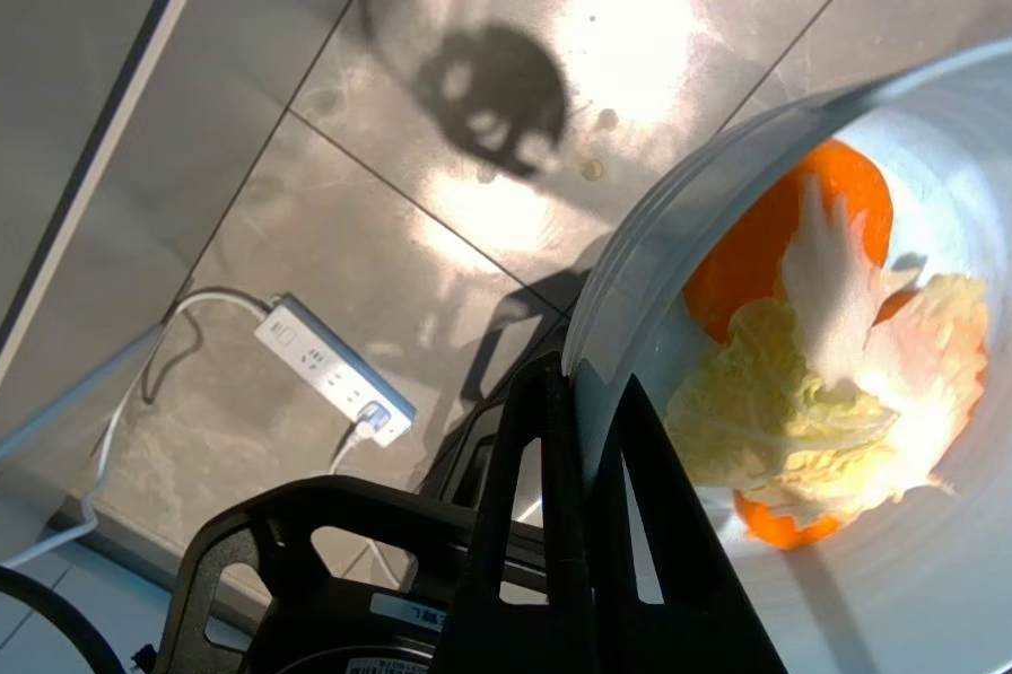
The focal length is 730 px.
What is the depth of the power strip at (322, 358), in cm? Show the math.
Real span ≈ 21.0 cm
Opposite edges: (270, 313), (405, 430)
Apparent span = √((405 − 270)² + (430 − 313)²) = 179 px
Depth = focal length × real span ÷ apparent span = 730 × 21.0 ÷ 179 = 85.6 cm
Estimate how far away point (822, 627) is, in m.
0.21
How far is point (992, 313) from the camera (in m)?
0.20
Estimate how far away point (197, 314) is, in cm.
86.8
